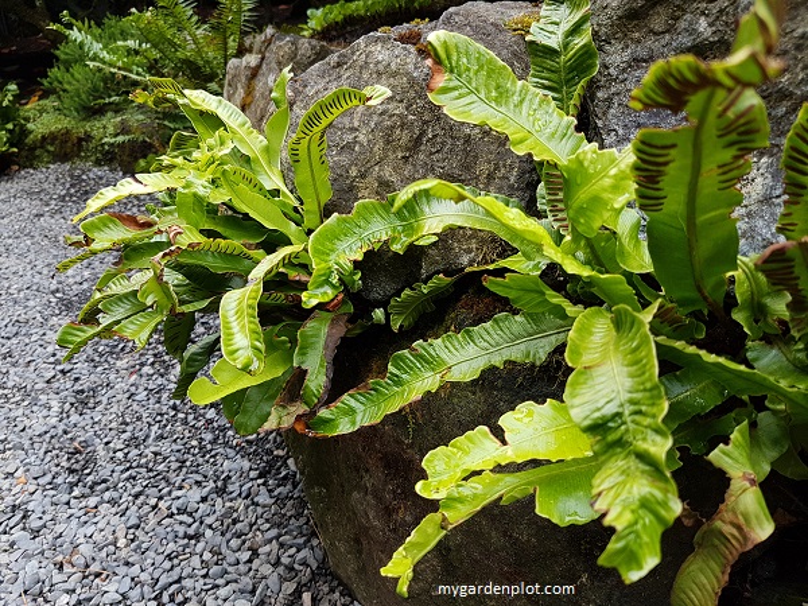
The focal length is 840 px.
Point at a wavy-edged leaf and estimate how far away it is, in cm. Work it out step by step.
Position in the image: (624, 432)
Endpoints: (602, 309), (643, 575)
Span in pixels = sqrt((643 - 602)**2 + (575 - 309)**2) = 269 px
Actual span ~ 24.5 cm
Depth = focal length * actual span / span in pixels = 840 * 24.5 / 269 = 76.5 cm
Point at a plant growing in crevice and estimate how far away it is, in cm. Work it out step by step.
Position in the image: (222, 256)
Endpoints: (228, 103), (236, 428)
Span in pixels = sqrt((236 - 228)**2 + (428 - 103)**2) = 325 px
Actual span ~ 46.7 cm
Depth = focal length * actual span / span in pixels = 840 * 46.7 / 325 = 120.7 cm
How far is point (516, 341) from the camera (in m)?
1.00
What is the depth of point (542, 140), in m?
0.96
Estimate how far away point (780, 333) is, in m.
0.90
